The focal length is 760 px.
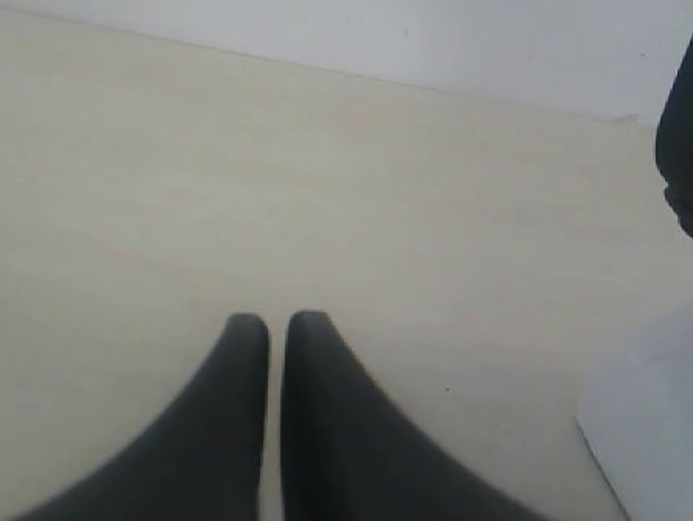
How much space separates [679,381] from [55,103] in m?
0.419

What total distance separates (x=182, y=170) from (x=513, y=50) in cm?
33.5

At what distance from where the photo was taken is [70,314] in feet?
1.214

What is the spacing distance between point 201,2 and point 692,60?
456mm

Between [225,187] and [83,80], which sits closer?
[225,187]

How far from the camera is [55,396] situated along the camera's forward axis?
0.331 m

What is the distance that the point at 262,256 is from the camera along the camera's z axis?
0.442m

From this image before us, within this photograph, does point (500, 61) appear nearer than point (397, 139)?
No

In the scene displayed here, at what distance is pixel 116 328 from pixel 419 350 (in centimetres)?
15.6

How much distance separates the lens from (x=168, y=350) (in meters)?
0.368

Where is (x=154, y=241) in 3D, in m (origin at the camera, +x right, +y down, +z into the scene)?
(-0.109, -0.011, 0.430)

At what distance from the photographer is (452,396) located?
1.283ft

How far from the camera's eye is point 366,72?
677mm

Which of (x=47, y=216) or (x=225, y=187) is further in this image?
(x=225, y=187)

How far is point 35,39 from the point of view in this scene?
23.28 inches

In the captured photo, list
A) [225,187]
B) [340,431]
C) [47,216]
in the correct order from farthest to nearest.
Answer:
[225,187], [47,216], [340,431]

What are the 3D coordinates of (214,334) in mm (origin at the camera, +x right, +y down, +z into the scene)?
(-66, 37, 384)

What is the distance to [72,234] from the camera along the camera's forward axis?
0.416m

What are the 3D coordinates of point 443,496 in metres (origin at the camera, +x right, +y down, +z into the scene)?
(0.008, 0.020, 0.070)

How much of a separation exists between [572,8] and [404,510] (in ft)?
2.153

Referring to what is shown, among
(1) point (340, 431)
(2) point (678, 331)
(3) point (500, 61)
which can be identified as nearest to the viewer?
(1) point (340, 431)

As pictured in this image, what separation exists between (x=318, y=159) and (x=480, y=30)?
0.715 feet

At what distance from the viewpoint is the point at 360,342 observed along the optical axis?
405 millimetres
